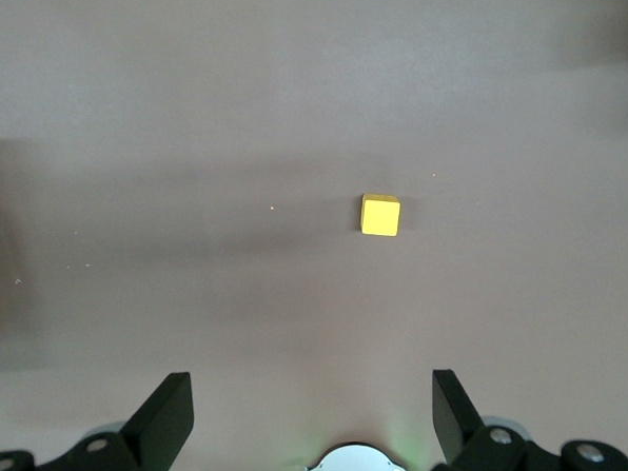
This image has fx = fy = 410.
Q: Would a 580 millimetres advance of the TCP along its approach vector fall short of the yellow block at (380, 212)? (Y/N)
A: N.
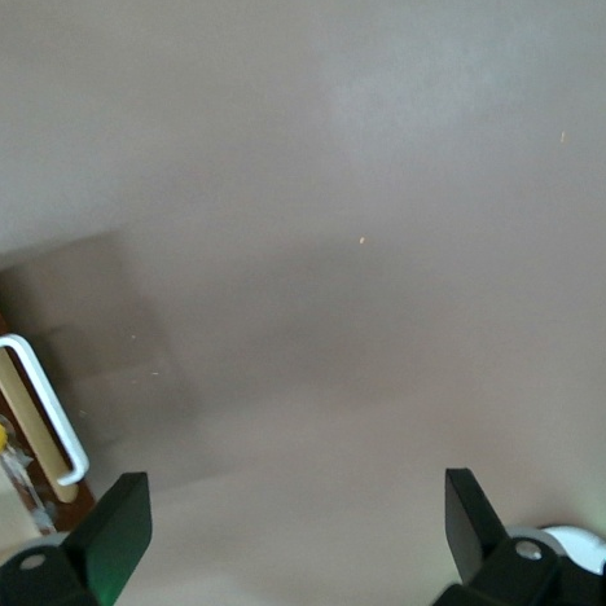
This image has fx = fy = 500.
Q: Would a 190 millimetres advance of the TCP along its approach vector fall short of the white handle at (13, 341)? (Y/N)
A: Y.
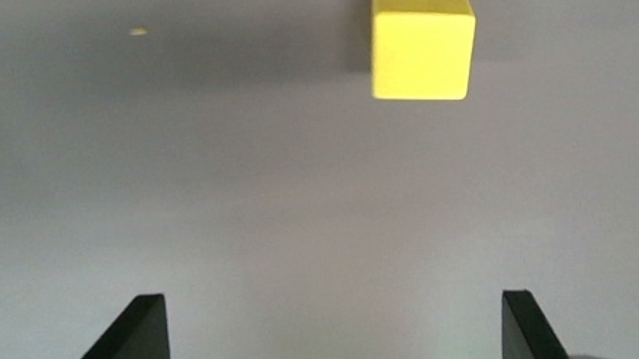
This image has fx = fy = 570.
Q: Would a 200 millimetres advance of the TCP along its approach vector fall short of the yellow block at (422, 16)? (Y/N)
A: N.
